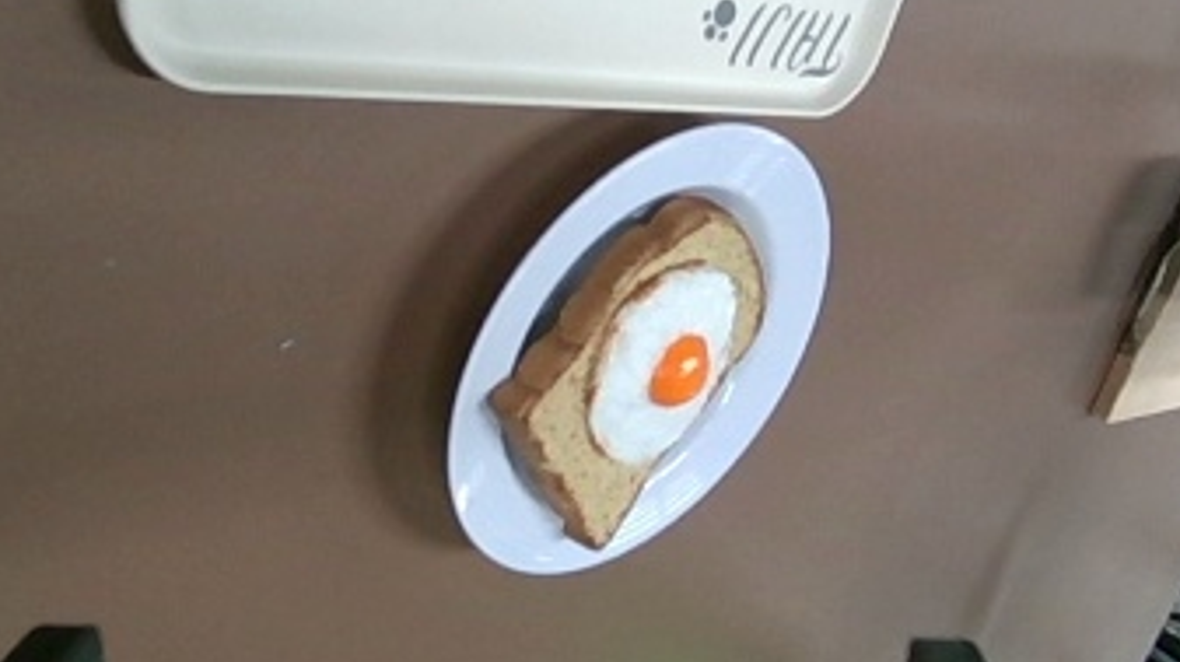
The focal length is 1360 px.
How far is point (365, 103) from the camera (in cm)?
46.9
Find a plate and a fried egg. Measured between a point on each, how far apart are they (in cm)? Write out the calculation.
Plate: at (747, 169), depth ≈ 58.6 cm
Fried egg: at (663, 362), depth ≈ 56.1 cm
Gap across the image ≈ 8.8 cm
Depth gap = 58.6 - 56.1 = 2.5 cm
Distance = √(gap across the image² + depth gap²) = √(8.8² + 2.5²) = 9.1 cm
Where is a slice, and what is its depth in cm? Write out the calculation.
Location: (575, 387)
Edge pixels: (539, 482), (739, 225)
Span in pixels = √((739 - 539)² + (482 - 225)²) = 326 px
Real span ≈ 13.8 cm
Distance from the camera = focal length · real span / span in pixels = 1360 · 13.8 / 326 = 57.6 cm
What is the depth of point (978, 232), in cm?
81.0
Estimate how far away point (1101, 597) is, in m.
1.307
